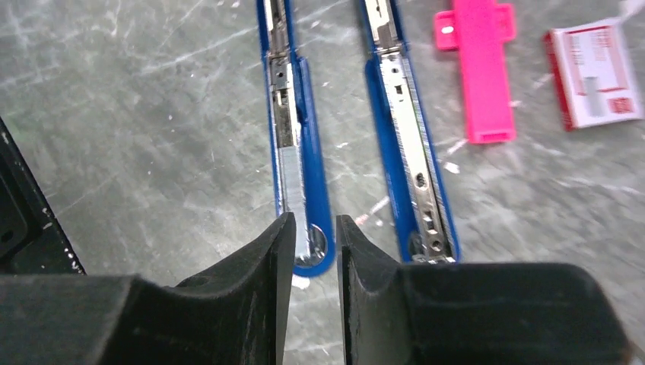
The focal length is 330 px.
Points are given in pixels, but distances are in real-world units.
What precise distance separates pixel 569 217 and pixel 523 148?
5.1 cm

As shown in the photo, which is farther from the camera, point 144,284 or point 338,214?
point 338,214

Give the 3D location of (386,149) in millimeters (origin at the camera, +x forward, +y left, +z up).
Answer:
(218, -38, 21)

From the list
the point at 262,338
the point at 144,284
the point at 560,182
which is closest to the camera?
the point at 144,284

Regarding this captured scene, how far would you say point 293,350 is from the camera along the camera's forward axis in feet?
0.702

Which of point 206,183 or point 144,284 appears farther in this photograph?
point 206,183

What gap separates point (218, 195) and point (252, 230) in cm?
3.6

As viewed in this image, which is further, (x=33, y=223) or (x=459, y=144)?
(x=33, y=223)

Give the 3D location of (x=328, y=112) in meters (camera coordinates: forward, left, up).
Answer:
(0.234, 0.000, 0.049)

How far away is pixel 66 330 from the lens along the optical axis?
3.1 centimetres

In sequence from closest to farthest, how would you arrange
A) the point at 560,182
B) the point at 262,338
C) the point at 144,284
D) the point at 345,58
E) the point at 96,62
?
1. the point at 144,284
2. the point at 262,338
3. the point at 560,182
4. the point at 345,58
5. the point at 96,62

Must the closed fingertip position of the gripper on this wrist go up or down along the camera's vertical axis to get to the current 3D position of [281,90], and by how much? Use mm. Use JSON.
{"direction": "up", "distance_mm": 77}

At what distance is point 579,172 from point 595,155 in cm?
1.5

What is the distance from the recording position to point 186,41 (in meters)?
0.258

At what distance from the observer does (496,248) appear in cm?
20.7

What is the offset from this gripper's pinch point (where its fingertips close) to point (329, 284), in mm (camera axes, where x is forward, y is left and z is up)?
(68, -7, -50)

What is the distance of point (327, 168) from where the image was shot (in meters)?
0.229

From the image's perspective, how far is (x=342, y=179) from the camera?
226 millimetres

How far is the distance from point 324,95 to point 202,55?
0.336ft

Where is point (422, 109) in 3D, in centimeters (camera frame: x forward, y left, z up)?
(20.9, -6.0, 4.6)

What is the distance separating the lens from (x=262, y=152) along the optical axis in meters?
0.237

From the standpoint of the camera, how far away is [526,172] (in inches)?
8.32

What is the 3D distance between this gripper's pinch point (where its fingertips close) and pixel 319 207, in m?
0.071

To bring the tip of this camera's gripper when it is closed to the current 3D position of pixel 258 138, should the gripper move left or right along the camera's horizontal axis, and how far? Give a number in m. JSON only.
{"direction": "left", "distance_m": 0.044}

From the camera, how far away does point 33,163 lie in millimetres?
261

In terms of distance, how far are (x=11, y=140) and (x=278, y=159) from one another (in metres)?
0.236

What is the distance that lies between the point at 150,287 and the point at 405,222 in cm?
18.5
